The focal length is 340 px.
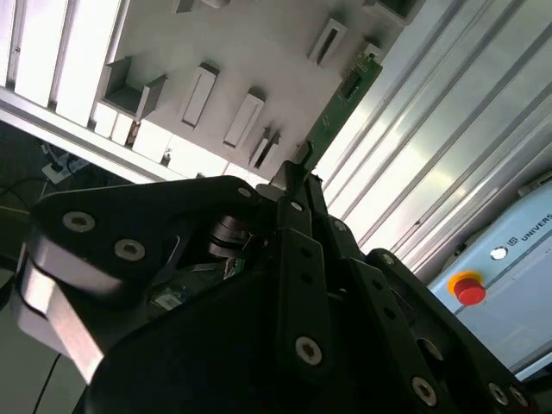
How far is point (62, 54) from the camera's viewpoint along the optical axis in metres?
0.309

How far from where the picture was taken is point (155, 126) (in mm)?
340

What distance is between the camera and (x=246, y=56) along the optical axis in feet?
0.970

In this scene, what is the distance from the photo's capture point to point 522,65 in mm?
297

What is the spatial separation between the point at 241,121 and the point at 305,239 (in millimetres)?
239

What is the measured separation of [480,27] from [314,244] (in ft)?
0.963

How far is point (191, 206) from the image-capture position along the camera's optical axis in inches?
3.74

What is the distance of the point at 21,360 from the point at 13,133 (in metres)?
0.872

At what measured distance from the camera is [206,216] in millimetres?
100

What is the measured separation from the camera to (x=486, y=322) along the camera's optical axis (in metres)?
0.415

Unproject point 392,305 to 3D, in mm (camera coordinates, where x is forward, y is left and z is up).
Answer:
(87, -30, -26)

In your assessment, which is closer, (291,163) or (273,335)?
(273,335)

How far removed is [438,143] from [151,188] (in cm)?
31.9

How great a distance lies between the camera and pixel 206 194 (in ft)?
0.336

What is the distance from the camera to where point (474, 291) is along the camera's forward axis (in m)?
0.358

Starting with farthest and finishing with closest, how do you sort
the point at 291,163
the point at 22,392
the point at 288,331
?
1. the point at 22,392
2. the point at 291,163
3. the point at 288,331

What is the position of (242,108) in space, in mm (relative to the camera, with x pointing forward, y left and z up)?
(311, 29, 88)

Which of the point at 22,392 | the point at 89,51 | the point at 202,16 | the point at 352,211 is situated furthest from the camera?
the point at 22,392

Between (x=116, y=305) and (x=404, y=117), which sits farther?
(x=404, y=117)

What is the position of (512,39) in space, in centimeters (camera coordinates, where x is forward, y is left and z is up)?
(28.7, -20.2, 14.1)

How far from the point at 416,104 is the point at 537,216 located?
0.537 feet

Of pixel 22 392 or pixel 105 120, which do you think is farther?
pixel 22 392
